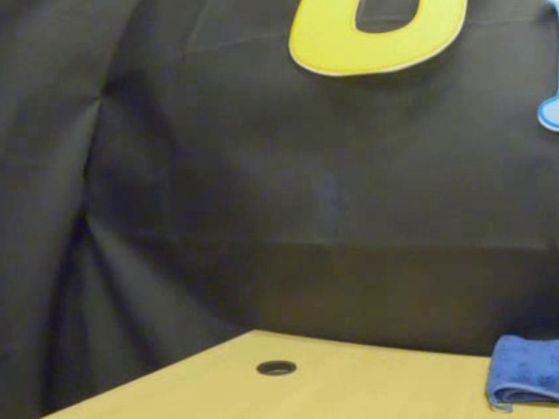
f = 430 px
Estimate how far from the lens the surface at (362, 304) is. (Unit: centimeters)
62.8 cm

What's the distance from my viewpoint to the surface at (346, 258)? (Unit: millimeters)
632 mm

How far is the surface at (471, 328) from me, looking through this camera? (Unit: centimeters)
53.9 cm

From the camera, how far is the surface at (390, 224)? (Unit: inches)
23.4 in

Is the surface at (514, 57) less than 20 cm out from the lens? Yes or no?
No

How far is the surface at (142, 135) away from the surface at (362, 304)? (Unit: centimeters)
57.4 cm

